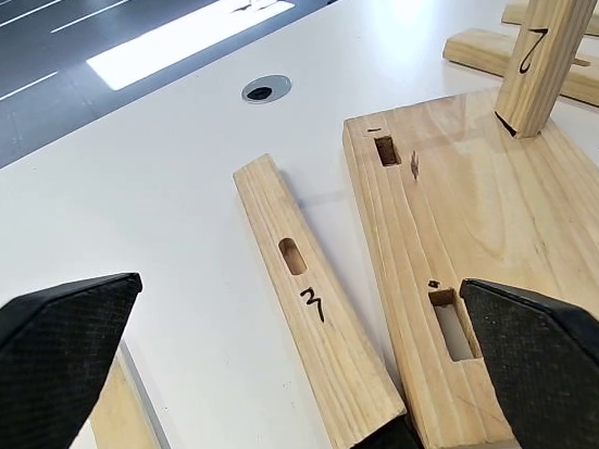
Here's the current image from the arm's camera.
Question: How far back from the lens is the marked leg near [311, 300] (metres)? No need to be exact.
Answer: 0.17

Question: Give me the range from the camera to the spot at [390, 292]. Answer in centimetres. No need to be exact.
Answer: 17

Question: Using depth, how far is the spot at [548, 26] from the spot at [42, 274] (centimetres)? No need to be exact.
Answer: 38

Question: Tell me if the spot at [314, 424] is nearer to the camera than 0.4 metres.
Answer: yes

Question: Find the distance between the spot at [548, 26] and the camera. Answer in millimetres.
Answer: 199

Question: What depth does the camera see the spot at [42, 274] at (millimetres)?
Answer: 259

